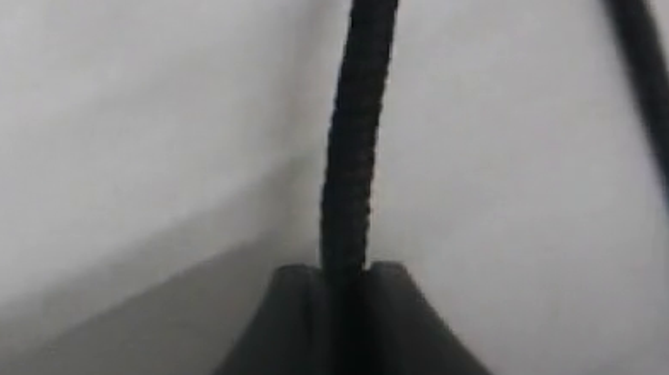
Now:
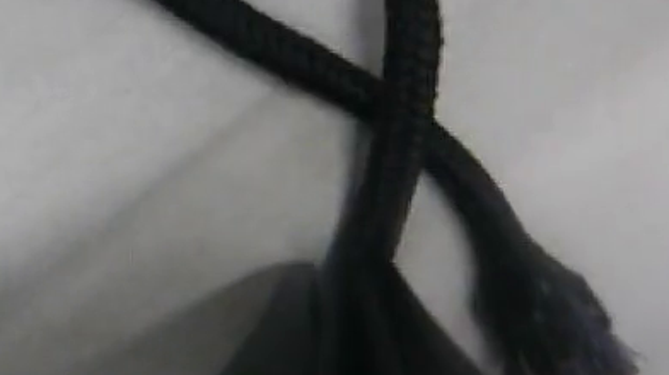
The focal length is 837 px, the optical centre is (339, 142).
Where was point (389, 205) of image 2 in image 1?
moved
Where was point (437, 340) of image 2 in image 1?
on the gripper
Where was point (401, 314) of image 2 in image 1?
on the gripper
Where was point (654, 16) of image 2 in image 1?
out of view
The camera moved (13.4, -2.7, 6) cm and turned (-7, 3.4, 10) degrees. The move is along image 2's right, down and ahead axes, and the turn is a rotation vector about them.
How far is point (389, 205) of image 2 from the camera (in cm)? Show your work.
Same point in image 1: it moved, so can't triangulate
Depth ~ 11.9 cm
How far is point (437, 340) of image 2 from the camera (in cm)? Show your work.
Same point in image 1: it moves with the camera, so can't triangulate
Depth ~ 9.2 cm
